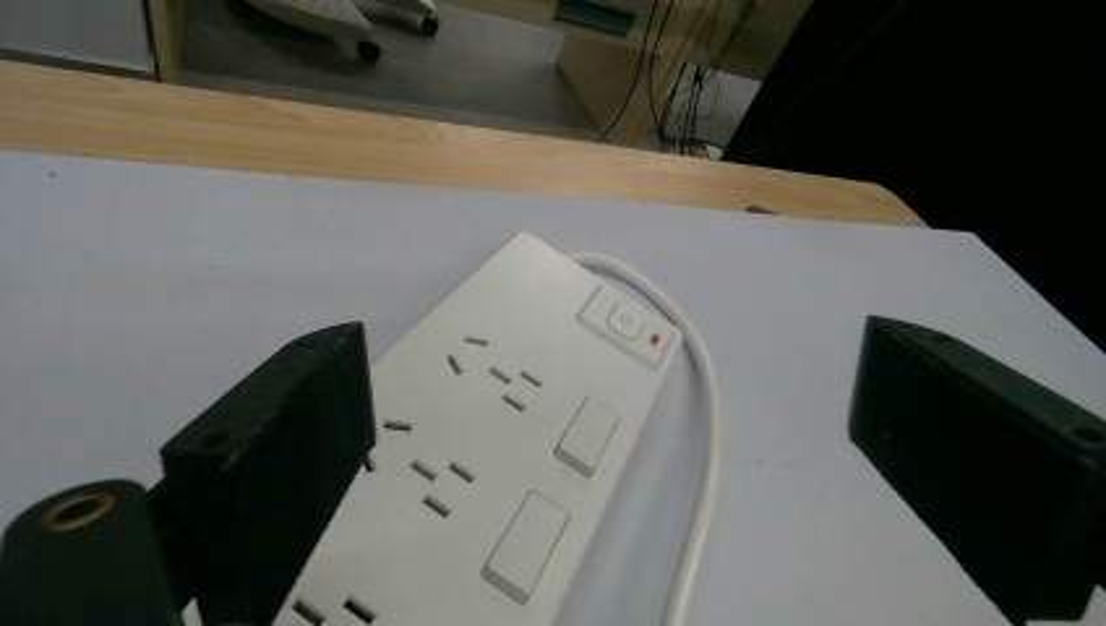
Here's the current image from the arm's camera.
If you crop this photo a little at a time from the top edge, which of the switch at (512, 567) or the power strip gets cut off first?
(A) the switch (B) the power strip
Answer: (B)
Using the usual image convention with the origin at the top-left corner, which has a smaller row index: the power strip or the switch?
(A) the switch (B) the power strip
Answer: (B)
